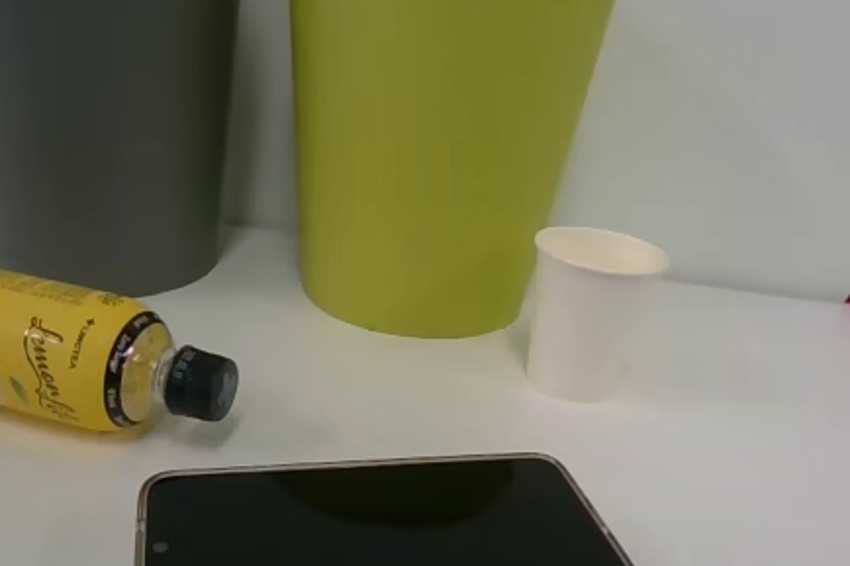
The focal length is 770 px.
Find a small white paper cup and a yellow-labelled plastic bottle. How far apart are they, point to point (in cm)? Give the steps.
Small white paper cup: at (590, 302), depth ≈ 39.8 cm
Yellow-labelled plastic bottle: at (47, 349), depth ≈ 32.9 cm
Gap across the image ≈ 25.3 cm
Depth gap = 39.8 − 32.9 = 6.9 cm
Straight-line distance = √(gap across the image² + depth gap²) = √(25.3² + 6.9²) = 26.2 cm
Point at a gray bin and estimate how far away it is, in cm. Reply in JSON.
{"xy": [85, 81], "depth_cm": 42.0}
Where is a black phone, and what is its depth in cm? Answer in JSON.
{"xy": [208, 563], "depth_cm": 24.2}
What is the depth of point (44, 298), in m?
0.34
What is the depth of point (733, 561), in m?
0.33
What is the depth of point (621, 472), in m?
0.38
